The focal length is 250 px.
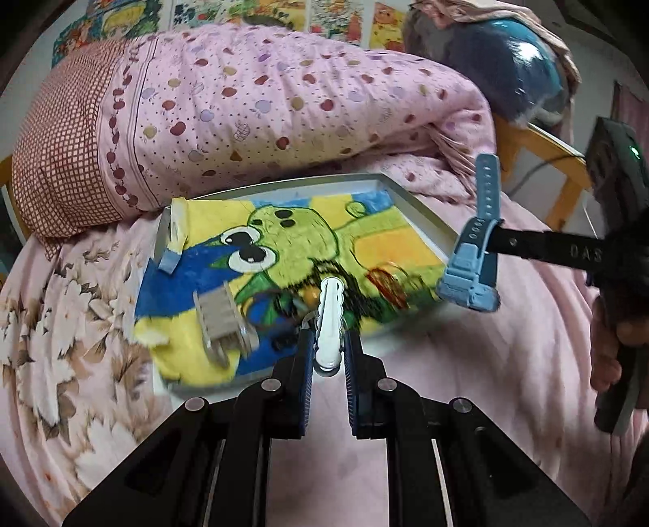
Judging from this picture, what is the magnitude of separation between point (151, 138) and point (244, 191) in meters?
0.15

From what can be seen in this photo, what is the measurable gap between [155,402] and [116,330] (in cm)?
8.0

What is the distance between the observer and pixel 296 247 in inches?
11.47

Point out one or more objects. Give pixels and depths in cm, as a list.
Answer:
- shallow grey-rimmed tray [422, 211]: 34.0 cm
- towel [283, 226]: 31.7 cm
- white ridged hair clip [331, 320]: 12.6 cm
- watch [472, 259]: 13.4 cm

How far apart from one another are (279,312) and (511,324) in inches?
10.38

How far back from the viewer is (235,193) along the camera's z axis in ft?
1.03

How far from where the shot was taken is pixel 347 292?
0.25 meters

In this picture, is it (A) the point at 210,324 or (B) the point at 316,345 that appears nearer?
(B) the point at 316,345

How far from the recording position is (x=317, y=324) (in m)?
0.12

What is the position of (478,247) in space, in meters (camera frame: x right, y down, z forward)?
(0.097, -0.017, 0.138)

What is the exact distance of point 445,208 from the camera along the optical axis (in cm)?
40.1

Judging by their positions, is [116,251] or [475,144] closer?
[116,251]

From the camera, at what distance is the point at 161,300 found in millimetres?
189

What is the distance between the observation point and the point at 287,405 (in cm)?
6.8

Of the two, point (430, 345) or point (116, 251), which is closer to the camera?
point (430, 345)

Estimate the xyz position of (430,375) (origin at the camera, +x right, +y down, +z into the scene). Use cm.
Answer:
(9.2, 9.0, 19.4)

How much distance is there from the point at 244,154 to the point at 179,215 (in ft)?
0.37

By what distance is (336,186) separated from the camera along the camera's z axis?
375mm
